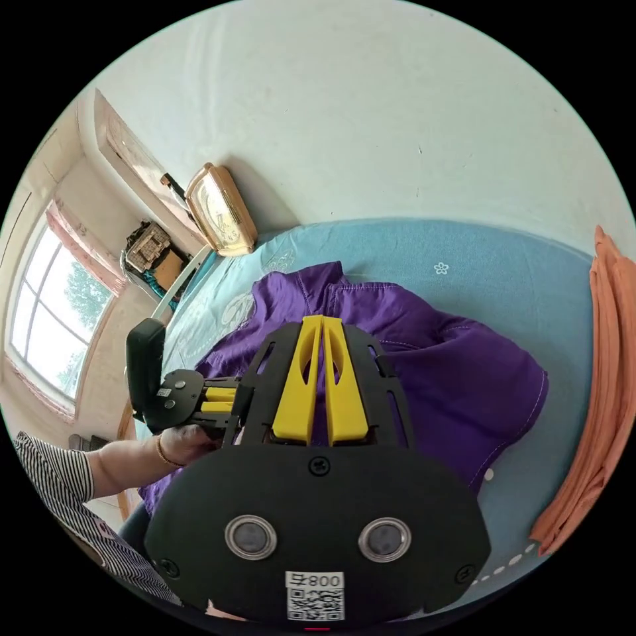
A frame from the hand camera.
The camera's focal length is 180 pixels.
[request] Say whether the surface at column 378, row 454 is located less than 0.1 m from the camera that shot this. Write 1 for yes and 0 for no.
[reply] 1
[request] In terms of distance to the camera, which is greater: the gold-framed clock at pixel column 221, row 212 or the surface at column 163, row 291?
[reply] The surface at column 163, row 291.
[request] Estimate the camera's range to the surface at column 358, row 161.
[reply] ~0.304 m.
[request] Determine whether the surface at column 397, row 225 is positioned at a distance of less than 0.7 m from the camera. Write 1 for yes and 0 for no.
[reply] 1
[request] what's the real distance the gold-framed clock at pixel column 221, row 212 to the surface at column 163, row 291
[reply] ~2.200 m.
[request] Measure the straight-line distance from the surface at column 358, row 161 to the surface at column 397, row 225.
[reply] ~0.169 m.
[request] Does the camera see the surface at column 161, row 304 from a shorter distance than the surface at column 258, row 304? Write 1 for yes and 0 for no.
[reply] 0
